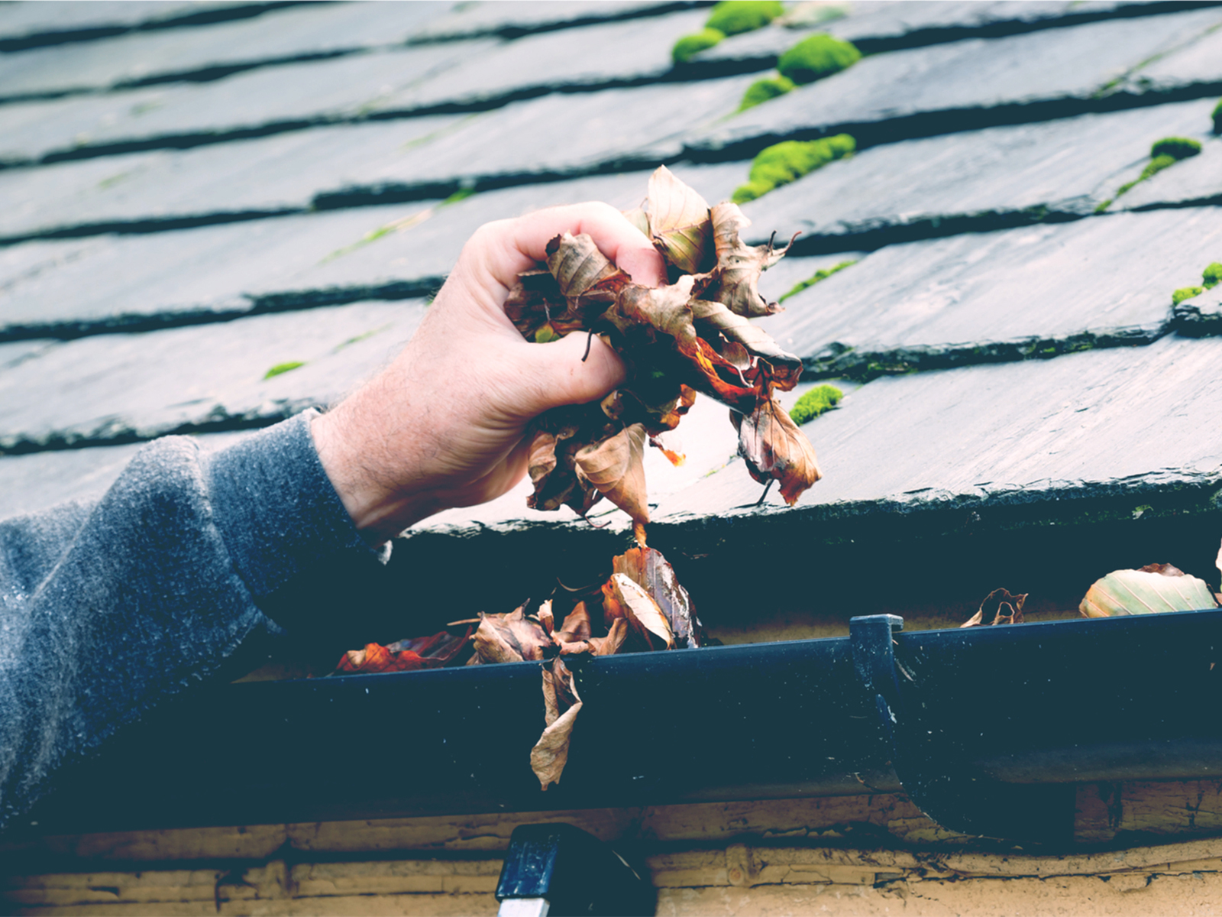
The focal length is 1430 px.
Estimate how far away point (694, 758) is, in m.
0.67
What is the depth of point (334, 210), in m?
1.23
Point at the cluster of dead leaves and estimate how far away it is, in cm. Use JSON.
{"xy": [663, 354], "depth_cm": 65.0}
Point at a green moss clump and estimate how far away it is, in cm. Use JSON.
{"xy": [791, 163], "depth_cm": 103.6}
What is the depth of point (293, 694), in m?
0.72
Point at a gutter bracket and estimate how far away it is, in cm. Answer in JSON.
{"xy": [945, 759], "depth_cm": 64.5}
